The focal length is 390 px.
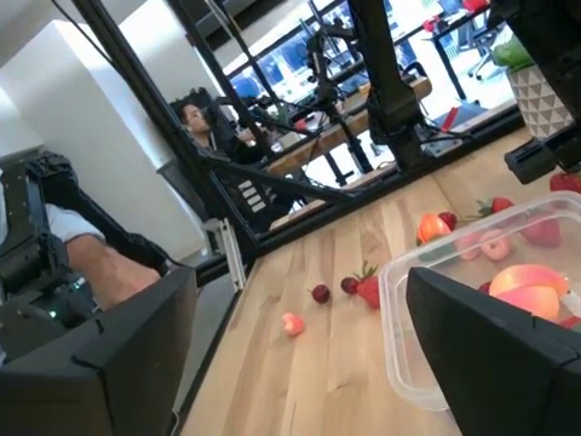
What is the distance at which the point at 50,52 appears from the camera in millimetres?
3569

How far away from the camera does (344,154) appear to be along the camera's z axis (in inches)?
71.93

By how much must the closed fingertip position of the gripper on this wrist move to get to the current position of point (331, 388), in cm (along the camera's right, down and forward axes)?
(3.3, 14.4, 26.8)

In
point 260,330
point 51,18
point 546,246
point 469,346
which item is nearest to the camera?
point 469,346

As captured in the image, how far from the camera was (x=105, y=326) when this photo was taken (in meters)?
0.068

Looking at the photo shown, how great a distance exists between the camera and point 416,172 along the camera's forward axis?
70.7 centimetres

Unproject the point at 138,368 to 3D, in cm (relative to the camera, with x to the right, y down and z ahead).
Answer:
(-2.6, 2.6, 6.7)

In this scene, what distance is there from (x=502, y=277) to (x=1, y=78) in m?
4.707

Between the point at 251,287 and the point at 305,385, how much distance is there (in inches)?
12.46

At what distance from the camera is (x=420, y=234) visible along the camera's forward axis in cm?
47.7

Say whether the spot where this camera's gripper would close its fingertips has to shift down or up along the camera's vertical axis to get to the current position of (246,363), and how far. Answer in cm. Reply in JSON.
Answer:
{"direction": "down", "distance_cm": 16.5}

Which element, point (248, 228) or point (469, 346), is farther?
point (248, 228)

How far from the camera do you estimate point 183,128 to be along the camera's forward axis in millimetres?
719

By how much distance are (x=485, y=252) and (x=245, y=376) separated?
0.304 metres

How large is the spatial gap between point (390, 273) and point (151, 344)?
306 mm

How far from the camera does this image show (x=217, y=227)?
793 mm

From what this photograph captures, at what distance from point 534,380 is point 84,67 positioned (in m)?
4.257

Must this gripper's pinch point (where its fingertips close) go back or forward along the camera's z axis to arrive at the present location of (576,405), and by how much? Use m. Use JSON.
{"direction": "back", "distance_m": 0.051}

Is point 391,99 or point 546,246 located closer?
point 546,246

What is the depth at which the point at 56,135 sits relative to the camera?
379.6 centimetres

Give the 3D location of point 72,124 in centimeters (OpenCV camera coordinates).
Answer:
(-213.1, -91.6, 374.2)

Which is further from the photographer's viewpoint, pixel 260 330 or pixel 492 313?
pixel 260 330

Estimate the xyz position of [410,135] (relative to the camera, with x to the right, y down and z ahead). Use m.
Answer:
(0.207, -0.143, 0.688)

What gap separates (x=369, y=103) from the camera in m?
0.665

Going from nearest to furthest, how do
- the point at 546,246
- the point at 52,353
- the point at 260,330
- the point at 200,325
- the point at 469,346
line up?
the point at 52,353, the point at 469,346, the point at 546,246, the point at 260,330, the point at 200,325

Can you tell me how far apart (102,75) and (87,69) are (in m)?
0.132

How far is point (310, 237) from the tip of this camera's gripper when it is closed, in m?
0.643
